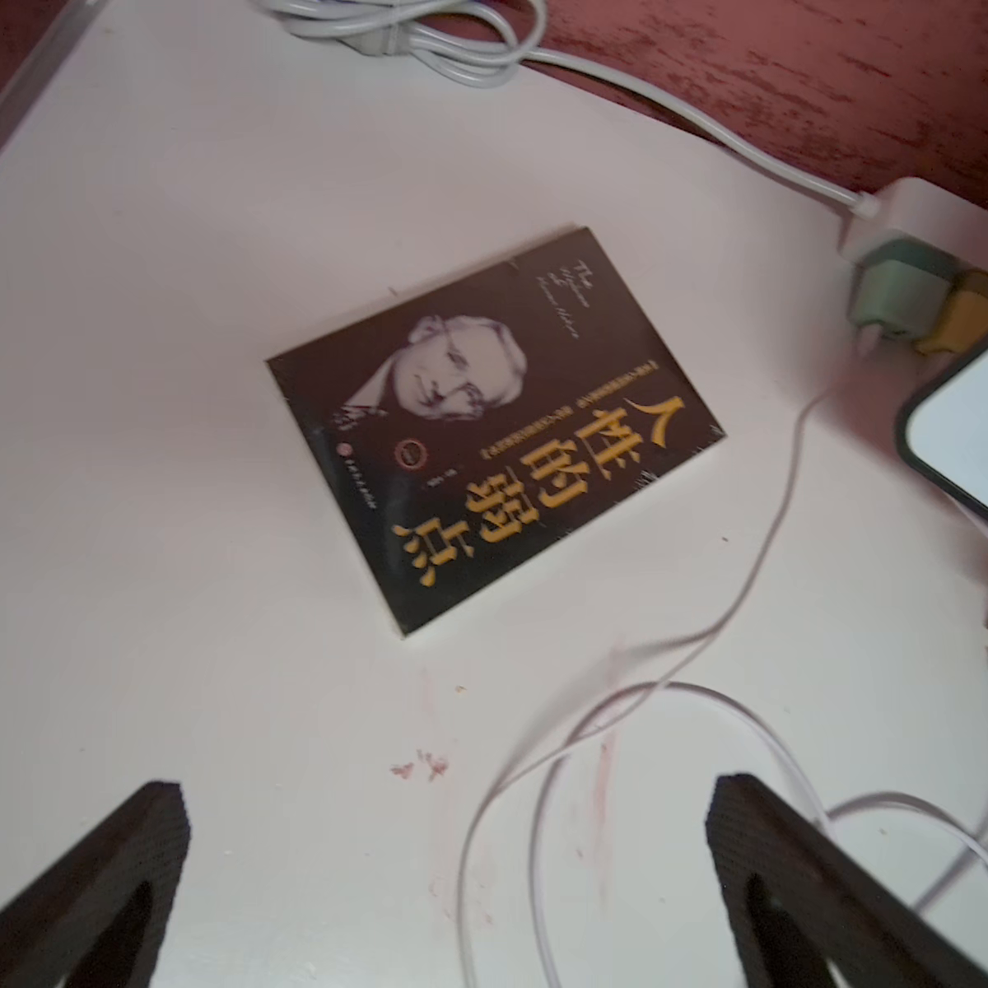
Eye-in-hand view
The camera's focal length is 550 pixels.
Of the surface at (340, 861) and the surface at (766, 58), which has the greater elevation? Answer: The surface at (766, 58).
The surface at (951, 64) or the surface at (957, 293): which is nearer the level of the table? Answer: The surface at (957, 293).
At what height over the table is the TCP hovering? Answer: 16.8 cm.
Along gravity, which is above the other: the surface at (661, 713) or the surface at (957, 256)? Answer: The surface at (957, 256).
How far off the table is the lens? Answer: 27.2 cm.
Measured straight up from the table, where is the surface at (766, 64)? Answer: 4.5 cm.
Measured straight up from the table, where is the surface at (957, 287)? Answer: 3.7 cm.
